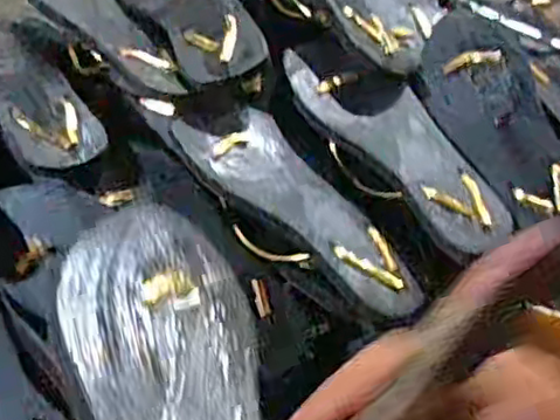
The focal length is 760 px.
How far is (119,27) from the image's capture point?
66.0cm

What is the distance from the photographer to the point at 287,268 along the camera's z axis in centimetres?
61.6

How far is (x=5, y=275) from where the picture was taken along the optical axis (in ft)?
1.931

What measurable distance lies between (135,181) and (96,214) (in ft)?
0.129

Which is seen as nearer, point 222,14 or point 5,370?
point 5,370

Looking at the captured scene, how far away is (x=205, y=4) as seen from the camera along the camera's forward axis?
0.652 meters

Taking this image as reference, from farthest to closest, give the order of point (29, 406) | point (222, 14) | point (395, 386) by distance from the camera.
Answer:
point (222, 14) > point (29, 406) > point (395, 386)

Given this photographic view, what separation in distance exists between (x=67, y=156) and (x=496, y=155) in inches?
13.42

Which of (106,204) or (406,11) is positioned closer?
(106,204)

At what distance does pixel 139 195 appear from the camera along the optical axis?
0.609m

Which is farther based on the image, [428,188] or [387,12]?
[387,12]

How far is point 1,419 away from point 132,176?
203 mm

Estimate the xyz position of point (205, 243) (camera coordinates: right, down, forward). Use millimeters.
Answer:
(-59, 27, 611)

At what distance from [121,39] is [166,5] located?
5.3cm

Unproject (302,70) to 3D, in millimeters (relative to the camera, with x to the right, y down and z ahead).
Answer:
(18, -115, 629)

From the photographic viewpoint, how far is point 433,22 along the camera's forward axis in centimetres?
69.0

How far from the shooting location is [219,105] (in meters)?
0.606

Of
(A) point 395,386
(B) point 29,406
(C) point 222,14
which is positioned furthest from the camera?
(C) point 222,14

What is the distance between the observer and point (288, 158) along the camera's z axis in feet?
1.987

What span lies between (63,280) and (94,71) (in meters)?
0.174

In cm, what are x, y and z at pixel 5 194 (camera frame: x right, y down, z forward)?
(-20.8, -1.2, 58.6)

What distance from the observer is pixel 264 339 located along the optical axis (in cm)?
61.3

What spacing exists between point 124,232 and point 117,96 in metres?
0.110
